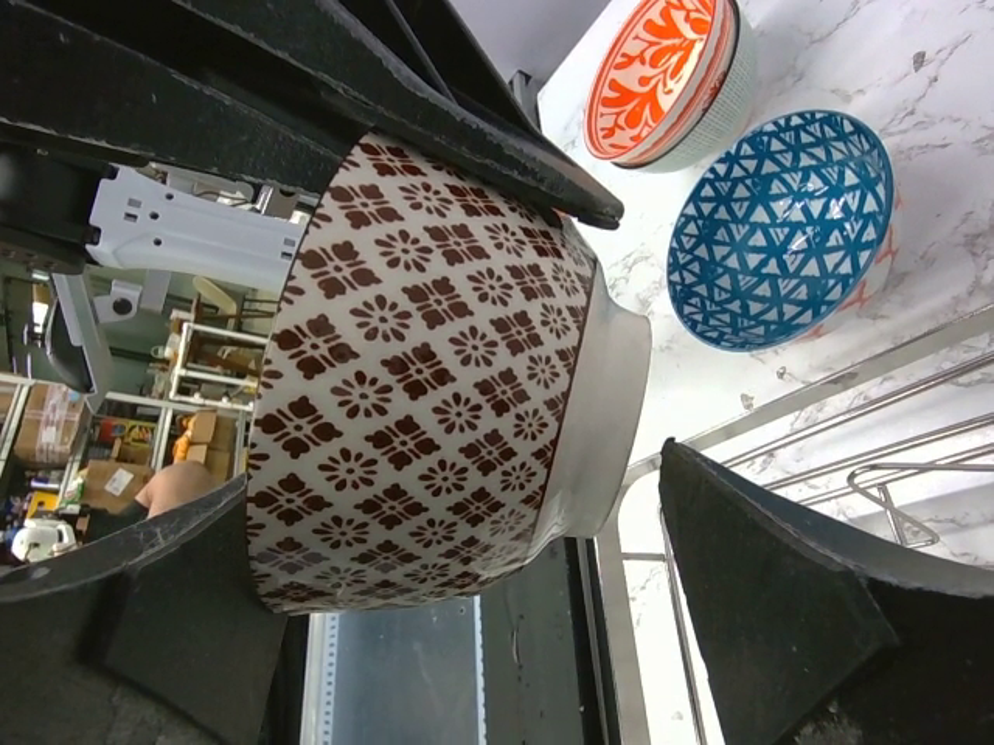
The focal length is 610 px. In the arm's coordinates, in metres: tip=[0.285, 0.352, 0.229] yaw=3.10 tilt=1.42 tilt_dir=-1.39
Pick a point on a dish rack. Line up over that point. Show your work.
Dish rack: pixel (878, 466)
Where the gripper would land: (896, 540)
Error right in the image ≈ 0.001 m
Error up in the image ≈ 0.034 m
Image right, in the arm's axes = (cos(yaw), sin(yaw)) = (cos(3.10), sin(3.10)) = (-0.999, 0.042)
Image up, in the arm's axes = (-sin(yaw), cos(yaw)) = (-0.042, -0.999)
Move = error right × image right + error up × image up = 0.001 × (-0.999, 0.042) + 0.034 × (-0.042, -0.999) = (-0.002, -0.034) m
New position = tip + move = (0.285, 0.352) + (-0.002, -0.034) = (0.283, 0.318) m
Distance to move = √((-0.002)² + (-0.034)²) = 0.034 m
Lined up before the move (within 0.02 m)? 0.034 ≥ 0.02, so no
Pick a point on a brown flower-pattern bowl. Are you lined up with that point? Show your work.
Brown flower-pattern bowl: pixel (454, 384)
Where the gripper would land: (896, 540)
Error right in the image ≈ 0.042 m, after correcting for the viewing angle (in raw pixels, the point is left of the landing spot)
Error up in the image ≈ -0.004 m
Image right, in the arm's axes = (cos(yaw), sin(yaw)) = (cos(3.10), sin(3.10)) = (-0.999, 0.042)
Image up, in the arm's axes = (-sin(yaw), cos(yaw)) = (-0.042, -0.999)
Move = error right × image right + error up × image up = 0.042 × (-0.999, 0.042) + (-0.004) × (-0.042, -0.999) = (-0.042, 0.006) m
New position = tip + move = (0.285, 0.352) + (-0.042, 0.006) = (0.243, 0.358) m
Distance to move = √((-0.042)² + 0.006²) = 0.042 m
Lined up (within 0.02 m)? 0.042 ≥ 0.02, so no
